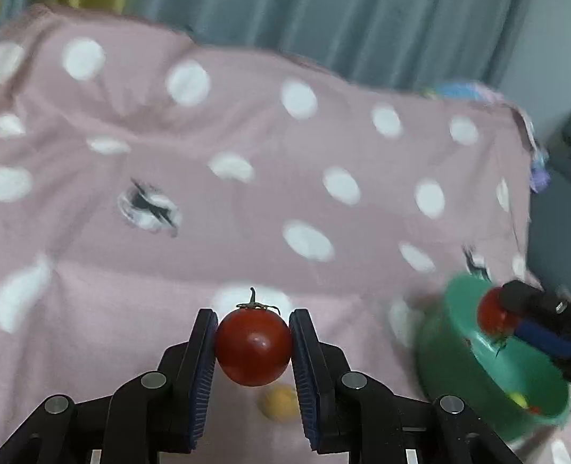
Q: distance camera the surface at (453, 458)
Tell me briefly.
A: In camera coordinates, the surface at (453, 458) has a depth of 0.049 m.
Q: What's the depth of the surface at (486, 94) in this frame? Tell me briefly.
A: From the viewpoint of this photo, the surface at (486, 94) is 0.676 m away.
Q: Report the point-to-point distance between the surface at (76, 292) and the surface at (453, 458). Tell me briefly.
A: The real-world distance between the surface at (76, 292) and the surface at (453, 458) is approximately 0.231 m.
